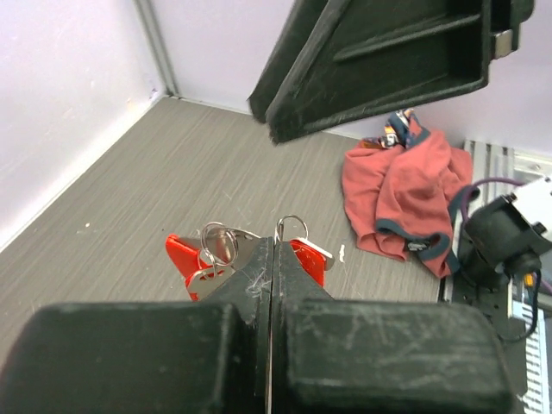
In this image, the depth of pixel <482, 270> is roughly 45.5 centimeters.
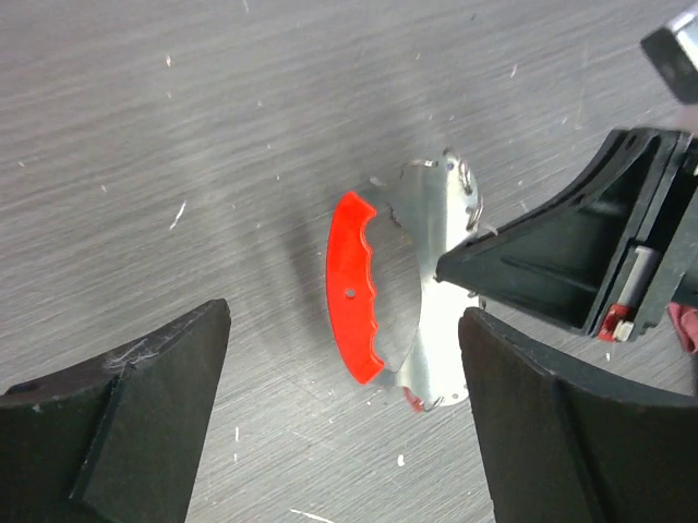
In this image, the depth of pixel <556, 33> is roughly 43.3 centimeters.
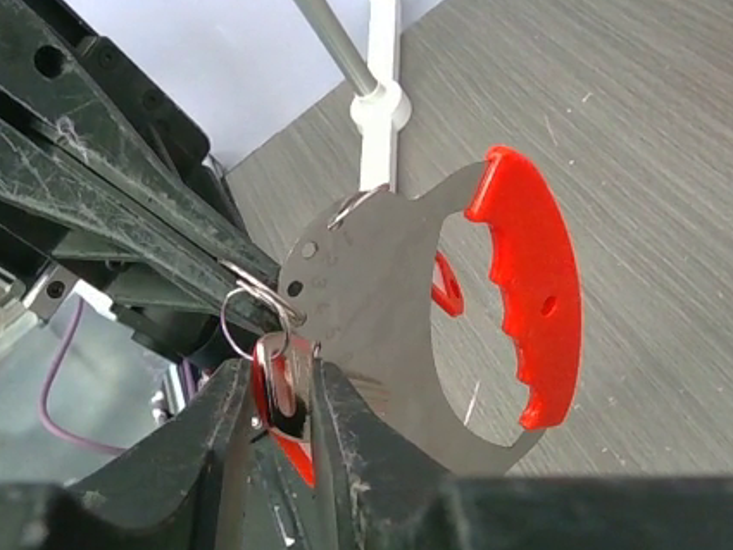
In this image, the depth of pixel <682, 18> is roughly 59.7 centimeters.
